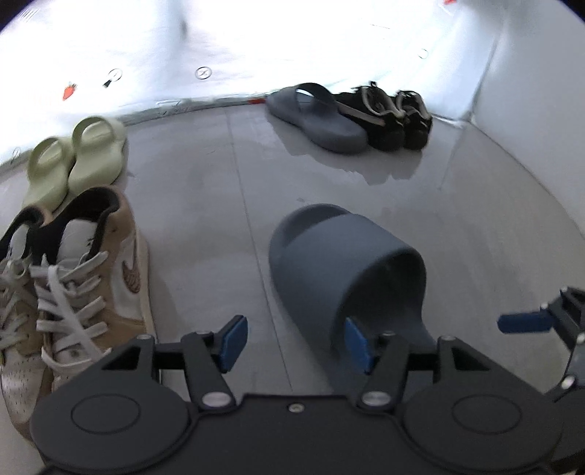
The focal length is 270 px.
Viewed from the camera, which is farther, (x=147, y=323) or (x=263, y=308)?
(x=263, y=308)

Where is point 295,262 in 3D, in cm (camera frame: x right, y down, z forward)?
(-0.2, 0.9, 22.1)

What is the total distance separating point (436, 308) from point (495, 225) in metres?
0.230

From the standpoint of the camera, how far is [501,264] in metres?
0.303

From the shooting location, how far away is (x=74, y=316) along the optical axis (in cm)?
12.8

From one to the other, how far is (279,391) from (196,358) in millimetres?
144

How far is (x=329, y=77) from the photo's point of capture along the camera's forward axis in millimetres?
515

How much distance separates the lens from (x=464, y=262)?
299 mm

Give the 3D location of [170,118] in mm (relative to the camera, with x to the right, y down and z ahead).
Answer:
(-278, -292, 500)

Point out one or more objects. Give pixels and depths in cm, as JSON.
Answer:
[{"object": "white printed sheet", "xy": [256, 44], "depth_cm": 43.5}, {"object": "dark grey-blue slide", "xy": [347, 263], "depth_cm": 19.1}]

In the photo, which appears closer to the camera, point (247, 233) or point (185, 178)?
point (247, 233)

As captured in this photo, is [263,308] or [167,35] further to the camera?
[167,35]

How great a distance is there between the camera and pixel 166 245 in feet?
0.920

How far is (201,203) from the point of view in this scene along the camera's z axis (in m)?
0.328

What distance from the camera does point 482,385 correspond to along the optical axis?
0.054 meters

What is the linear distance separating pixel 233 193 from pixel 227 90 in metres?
0.310

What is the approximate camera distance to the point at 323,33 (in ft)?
1.441

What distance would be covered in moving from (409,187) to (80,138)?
586 mm
